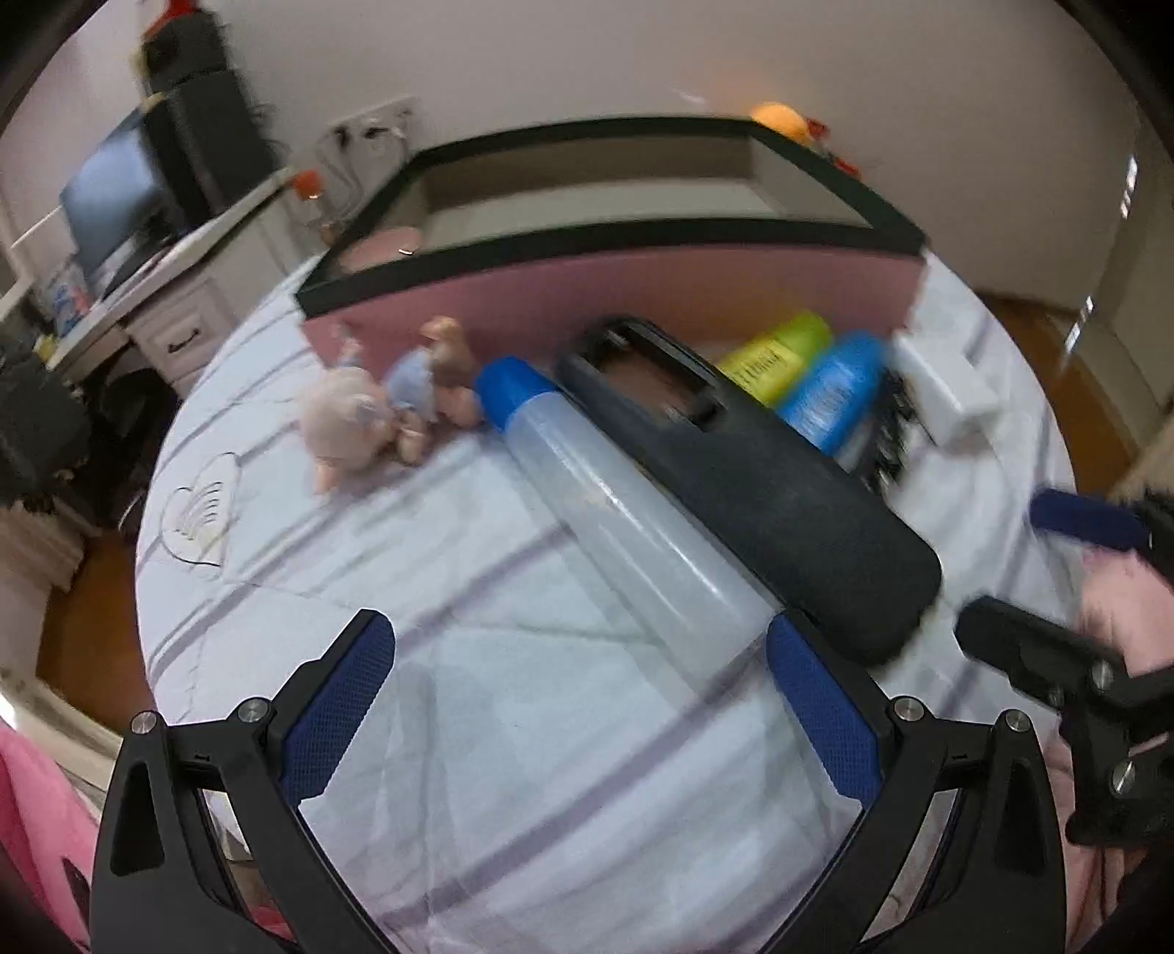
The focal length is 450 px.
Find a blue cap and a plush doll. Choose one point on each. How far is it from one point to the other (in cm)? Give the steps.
Blue cap: at (507, 382), depth ~ 15.3 cm
Plush doll: at (352, 415), depth ~ 14.1 cm
Offset in the image plane ~ 5.4 cm
Depth offset = 15.3 - 14.1 = 1.2 cm
Straight-line distance = sqrt(offset in the image plane**2 + depth offset**2) = sqrt(5.4**2 + 1.2**2) = 5.5 cm
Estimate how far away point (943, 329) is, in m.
0.176
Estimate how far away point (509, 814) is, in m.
0.090
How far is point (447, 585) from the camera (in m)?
0.131
